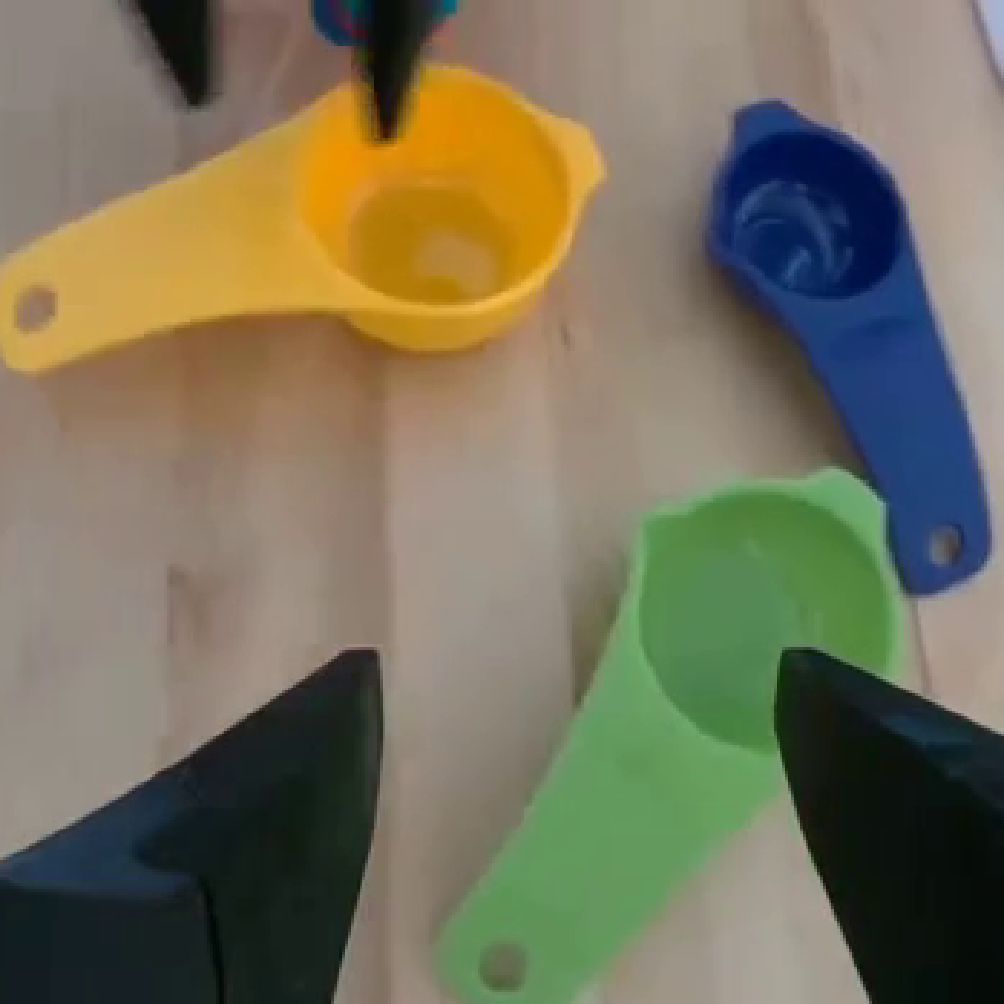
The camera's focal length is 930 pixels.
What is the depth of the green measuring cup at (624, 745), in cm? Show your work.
Actual size ≈ 13.3 cm
Edges: (447, 924), (872, 495)
Size in pixels = sqrt((872 - 447)^2 + (924 - 495)^2) = 604 px
Depth = focal length * actual size / size in pixels = 930 * 13.3 / 604 = 20.5 cm
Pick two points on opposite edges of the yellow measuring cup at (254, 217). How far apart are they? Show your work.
Actual size ≈ 11.9 cm
Edges: (63, 227), (586, 201)
Size in pixels = sqrt((586 - 63)^2 + (227 - 201)^2) = 524 px
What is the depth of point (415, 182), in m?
0.242
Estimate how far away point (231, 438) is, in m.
0.226
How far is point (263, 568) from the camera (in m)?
0.218
